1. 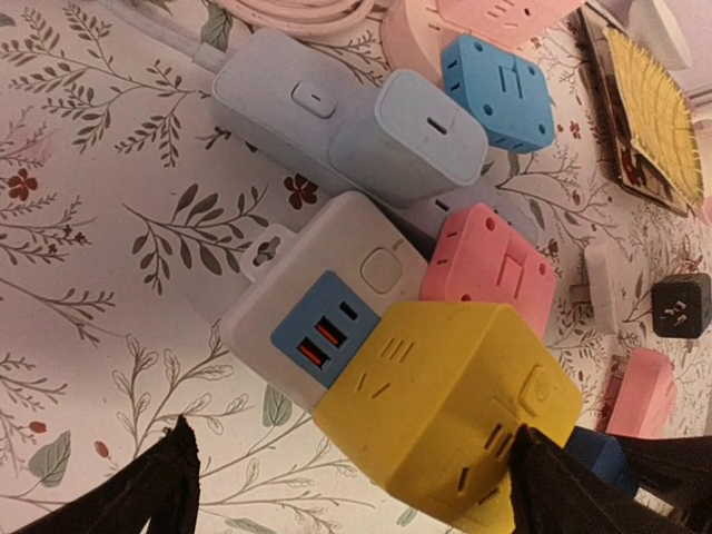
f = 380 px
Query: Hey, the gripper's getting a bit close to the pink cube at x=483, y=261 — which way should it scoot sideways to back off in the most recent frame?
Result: Left.
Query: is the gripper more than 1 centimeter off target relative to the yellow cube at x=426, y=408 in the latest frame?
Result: Yes.
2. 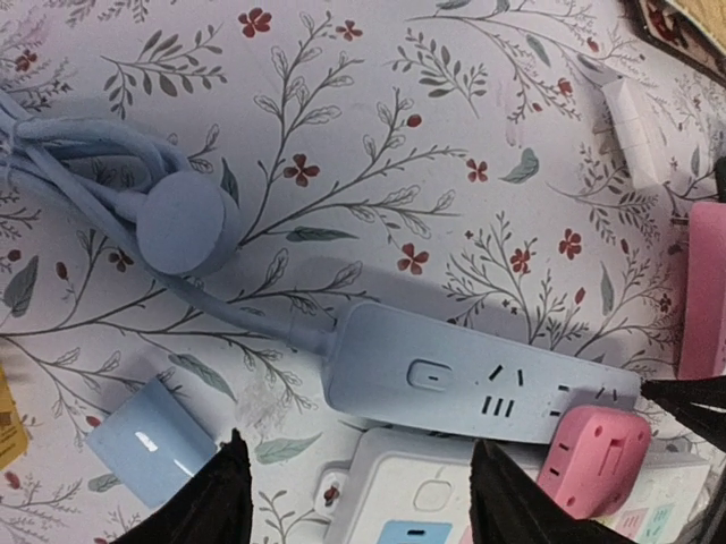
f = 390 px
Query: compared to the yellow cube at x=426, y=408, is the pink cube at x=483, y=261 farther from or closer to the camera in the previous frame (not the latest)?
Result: Farther.
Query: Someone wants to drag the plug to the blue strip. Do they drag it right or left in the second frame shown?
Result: Left.
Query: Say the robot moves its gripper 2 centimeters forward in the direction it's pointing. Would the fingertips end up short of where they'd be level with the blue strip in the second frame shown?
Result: Yes.
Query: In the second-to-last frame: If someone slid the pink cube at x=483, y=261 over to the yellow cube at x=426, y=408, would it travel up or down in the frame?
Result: Down.
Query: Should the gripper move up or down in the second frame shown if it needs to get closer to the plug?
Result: Down.
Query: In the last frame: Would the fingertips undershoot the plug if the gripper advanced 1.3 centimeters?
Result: Yes.
